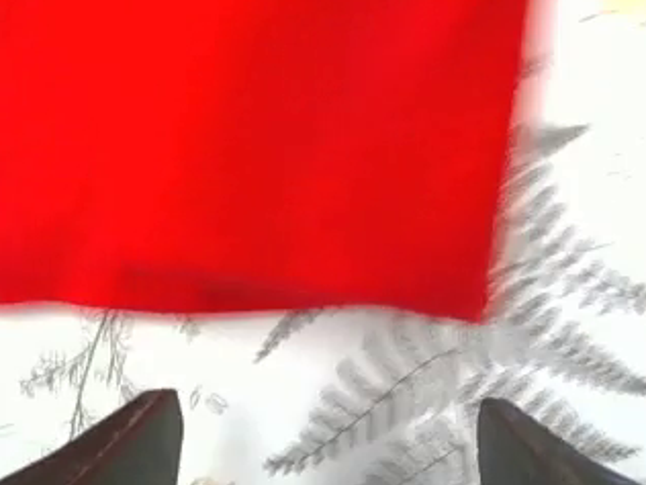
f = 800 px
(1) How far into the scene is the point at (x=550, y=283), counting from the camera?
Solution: About 196 millimeters
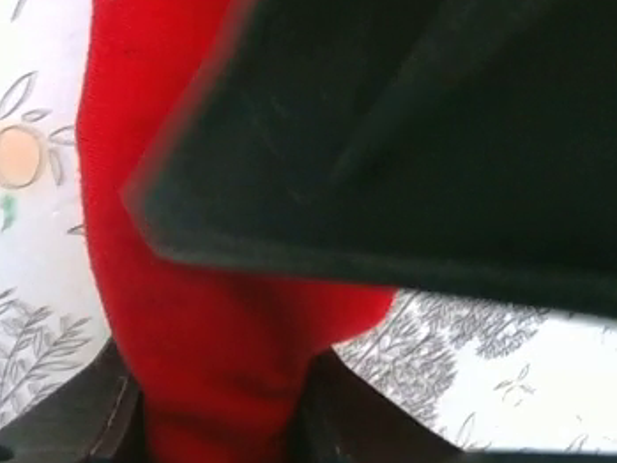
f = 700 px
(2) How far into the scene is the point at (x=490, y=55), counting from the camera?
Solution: About 64 millimeters
